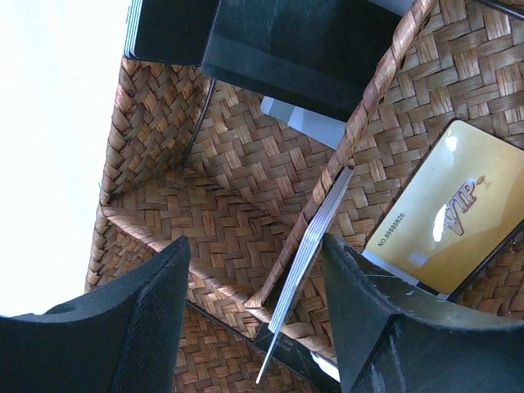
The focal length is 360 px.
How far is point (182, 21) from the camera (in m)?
0.164
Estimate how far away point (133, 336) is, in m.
0.076
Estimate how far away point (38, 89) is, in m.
0.281
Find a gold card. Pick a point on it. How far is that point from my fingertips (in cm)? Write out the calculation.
Where the fingertips would meet: at (258, 242), depth ≈ 14.9 cm
Gold card: at (480, 184), depth ≈ 17.6 cm
Ahead = object depth - fingertip depth = 17.6 - 14.9 = 2.7 cm
Right of the fingertips ≈ 11.1 cm
Down from the fingertips ≈ -2.5 cm
Straight-line distance = sqrt(ahead^2 + right^2 + down^2) = sqrt(2.7^2 + 11.1^2 + (-2.5)^2) = 11.7 cm
